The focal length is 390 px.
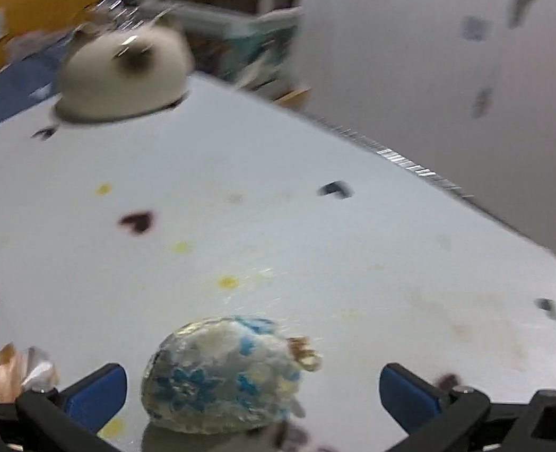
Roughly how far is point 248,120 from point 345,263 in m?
0.249

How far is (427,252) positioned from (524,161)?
76.2 centimetres

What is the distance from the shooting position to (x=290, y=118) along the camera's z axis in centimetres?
51.7

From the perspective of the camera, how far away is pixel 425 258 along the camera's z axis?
1.180 ft

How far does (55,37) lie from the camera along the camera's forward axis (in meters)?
0.894

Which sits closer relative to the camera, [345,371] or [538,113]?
[345,371]

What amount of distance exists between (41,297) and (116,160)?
18.7cm

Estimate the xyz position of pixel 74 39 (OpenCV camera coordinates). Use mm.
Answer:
(-243, -237, 400)

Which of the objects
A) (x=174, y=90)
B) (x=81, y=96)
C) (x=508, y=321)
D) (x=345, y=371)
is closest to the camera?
(x=345, y=371)

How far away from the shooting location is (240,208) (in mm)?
371

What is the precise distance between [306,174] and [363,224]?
88mm

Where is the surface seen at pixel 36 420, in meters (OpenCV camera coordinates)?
(-0.049, 0.039, 0.062)

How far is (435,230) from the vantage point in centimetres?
39.3

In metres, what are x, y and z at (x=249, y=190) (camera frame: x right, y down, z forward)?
(-0.028, -0.035, 0.393)

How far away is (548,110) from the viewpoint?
0.793 m

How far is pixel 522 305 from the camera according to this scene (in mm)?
335

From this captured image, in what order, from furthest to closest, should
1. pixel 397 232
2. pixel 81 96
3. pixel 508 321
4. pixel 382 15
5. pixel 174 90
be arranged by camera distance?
pixel 382 15, pixel 174 90, pixel 81 96, pixel 397 232, pixel 508 321

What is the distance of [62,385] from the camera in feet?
0.718

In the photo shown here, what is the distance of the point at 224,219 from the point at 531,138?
89.6 centimetres

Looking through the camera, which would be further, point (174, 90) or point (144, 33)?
point (174, 90)

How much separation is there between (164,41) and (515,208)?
969 mm

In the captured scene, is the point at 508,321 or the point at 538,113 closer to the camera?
the point at 508,321

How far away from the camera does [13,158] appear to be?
1.269ft
